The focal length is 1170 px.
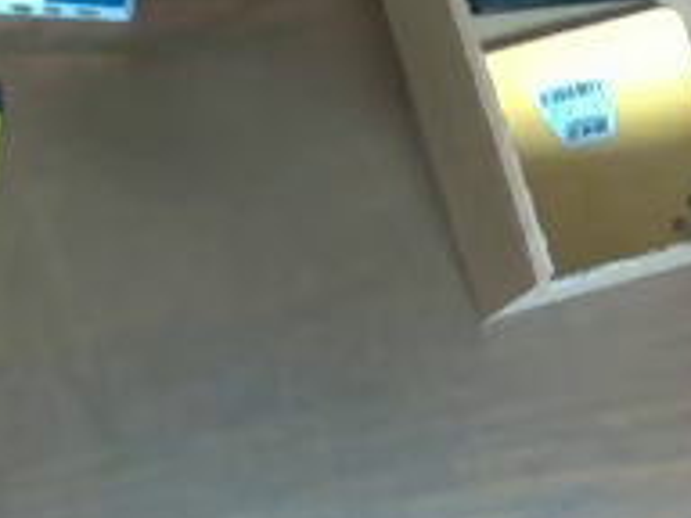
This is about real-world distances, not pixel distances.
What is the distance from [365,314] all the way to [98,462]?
0.327ft

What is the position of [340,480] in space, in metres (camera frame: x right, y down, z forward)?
(-0.003, 0.071, 0.379)

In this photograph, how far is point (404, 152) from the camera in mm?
397

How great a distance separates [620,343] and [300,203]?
11.4 cm

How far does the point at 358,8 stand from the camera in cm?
40.4

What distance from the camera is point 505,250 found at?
0.319m

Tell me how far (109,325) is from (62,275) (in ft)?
0.077

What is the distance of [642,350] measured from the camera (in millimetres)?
389

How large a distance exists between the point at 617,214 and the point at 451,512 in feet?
0.355

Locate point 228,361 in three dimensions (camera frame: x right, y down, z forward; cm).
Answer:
(-3.9, 3.4, 38.4)

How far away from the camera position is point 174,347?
383 millimetres

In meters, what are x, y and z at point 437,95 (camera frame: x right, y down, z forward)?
(0.027, -0.049, 0.359)

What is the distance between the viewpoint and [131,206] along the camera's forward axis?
39.0 cm

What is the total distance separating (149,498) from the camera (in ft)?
1.232

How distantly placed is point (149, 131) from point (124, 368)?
8.1cm

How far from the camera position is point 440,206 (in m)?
0.395

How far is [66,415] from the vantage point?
0.379 meters

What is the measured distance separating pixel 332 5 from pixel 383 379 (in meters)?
0.129
